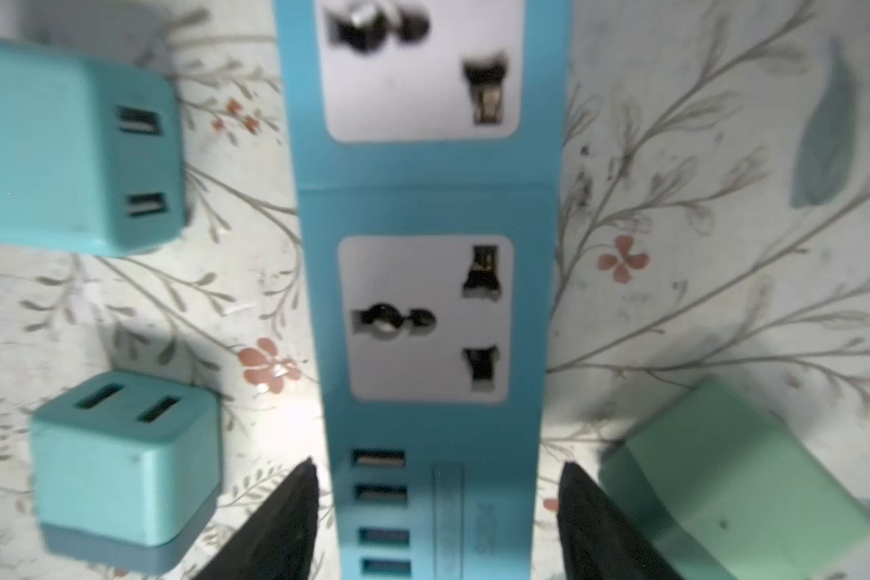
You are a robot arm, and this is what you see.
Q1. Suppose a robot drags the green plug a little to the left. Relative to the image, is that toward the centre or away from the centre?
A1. Toward the centre.

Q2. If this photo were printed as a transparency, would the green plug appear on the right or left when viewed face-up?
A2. Right.

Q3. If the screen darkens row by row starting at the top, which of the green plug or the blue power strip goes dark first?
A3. The blue power strip.

